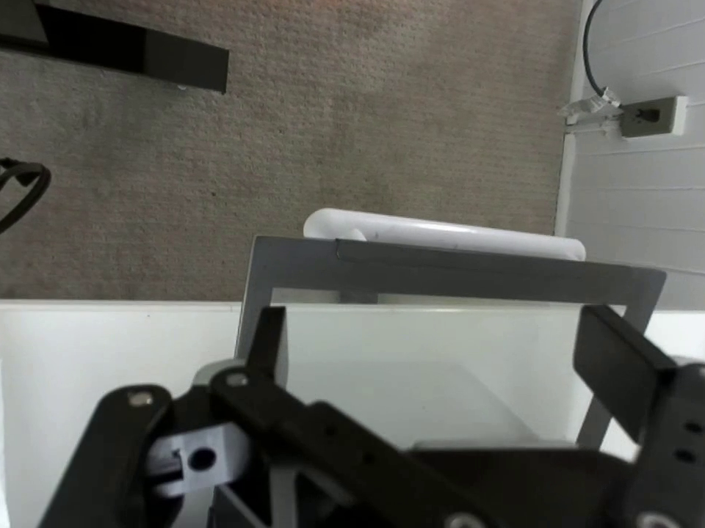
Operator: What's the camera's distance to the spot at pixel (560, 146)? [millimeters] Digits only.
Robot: 1365
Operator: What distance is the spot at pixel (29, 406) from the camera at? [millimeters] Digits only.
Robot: 266
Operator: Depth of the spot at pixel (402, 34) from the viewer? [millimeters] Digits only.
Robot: 1139
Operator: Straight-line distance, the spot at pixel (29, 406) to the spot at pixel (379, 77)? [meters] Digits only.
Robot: 1.004
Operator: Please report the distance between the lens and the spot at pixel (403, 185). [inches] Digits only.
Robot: 47.0
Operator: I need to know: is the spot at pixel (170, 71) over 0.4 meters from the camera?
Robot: Yes.
